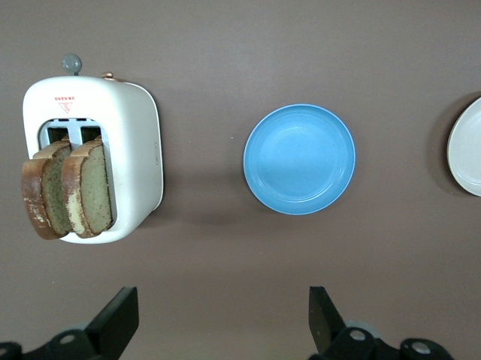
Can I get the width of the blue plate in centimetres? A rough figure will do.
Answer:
About 20 centimetres
